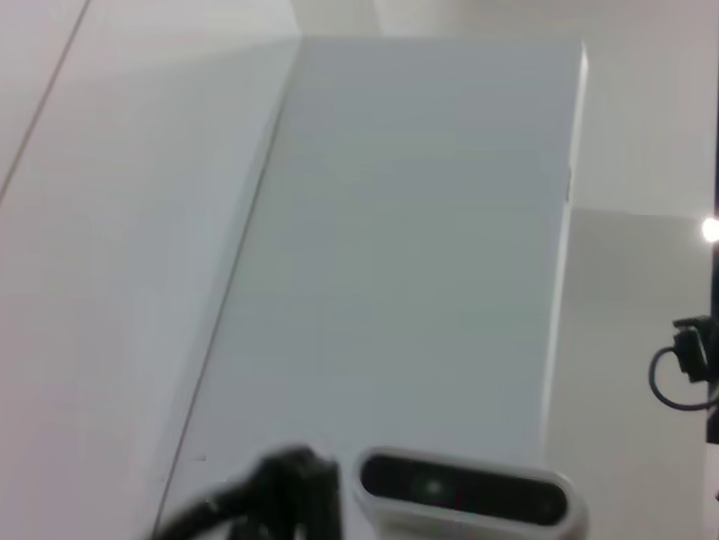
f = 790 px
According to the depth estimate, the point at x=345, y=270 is 36.3 inches from the camera.
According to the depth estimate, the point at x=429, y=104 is 40.2 inches from the camera.
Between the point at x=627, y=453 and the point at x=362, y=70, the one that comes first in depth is the point at x=362, y=70.
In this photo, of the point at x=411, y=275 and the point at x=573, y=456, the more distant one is the point at x=573, y=456.
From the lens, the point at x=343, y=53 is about 42.5 inches away.
